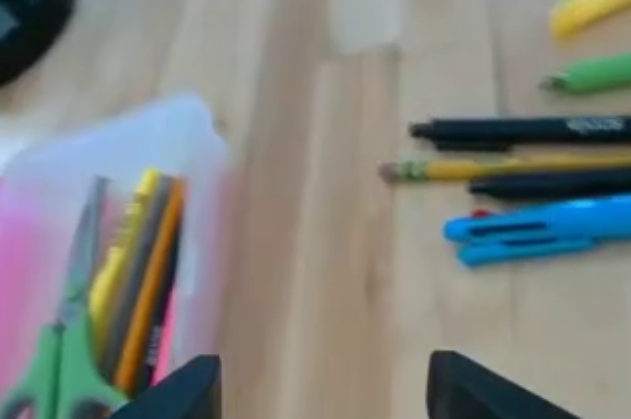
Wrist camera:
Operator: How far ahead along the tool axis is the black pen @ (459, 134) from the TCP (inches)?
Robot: 7
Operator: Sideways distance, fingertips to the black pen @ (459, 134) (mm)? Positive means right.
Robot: 68
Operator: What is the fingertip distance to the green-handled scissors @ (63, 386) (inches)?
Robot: 7
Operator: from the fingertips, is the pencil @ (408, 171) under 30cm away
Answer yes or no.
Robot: Yes
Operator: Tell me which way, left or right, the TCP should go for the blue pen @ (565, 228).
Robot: right
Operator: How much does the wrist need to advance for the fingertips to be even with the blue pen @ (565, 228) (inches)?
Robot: 5
